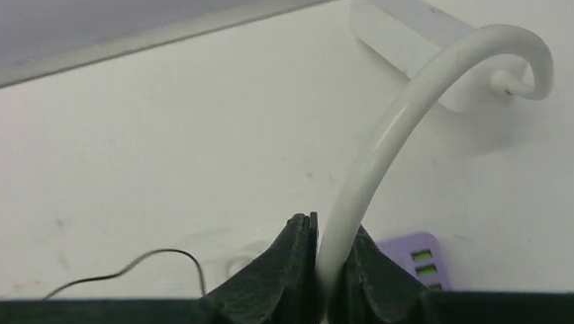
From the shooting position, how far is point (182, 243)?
1.102 ft

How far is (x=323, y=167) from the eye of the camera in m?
0.335

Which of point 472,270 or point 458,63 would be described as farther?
point 472,270

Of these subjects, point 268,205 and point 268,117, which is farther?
point 268,117

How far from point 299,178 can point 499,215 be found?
0.491ft

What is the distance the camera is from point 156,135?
1.254 feet

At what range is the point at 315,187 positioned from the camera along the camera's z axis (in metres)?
0.330

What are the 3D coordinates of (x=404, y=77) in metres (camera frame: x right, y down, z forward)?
(0.098, -0.071, 0.352)

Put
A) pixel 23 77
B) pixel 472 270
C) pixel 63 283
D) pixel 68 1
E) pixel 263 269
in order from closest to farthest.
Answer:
pixel 263 269 < pixel 472 270 < pixel 63 283 < pixel 68 1 < pixel 23 77

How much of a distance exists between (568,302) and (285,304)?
0.171 feet

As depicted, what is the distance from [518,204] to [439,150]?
6.8cm

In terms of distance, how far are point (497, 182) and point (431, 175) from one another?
0.047 metres

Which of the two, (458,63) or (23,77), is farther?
(23,77)

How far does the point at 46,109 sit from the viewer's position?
1.386 feet

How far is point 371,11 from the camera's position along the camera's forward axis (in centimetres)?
33.8

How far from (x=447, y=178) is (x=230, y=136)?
0.178 m

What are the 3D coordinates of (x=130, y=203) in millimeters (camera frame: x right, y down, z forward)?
(-125, 34, 360)

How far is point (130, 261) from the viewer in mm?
340

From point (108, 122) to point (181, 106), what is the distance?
6.8 cm

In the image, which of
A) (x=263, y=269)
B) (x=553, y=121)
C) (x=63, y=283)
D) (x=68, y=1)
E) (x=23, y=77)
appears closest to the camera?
(x=263, y=269)

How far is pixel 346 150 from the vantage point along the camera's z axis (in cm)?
33.6

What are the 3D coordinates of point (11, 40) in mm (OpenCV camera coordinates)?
(-271, -121, 454)

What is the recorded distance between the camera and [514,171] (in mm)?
300
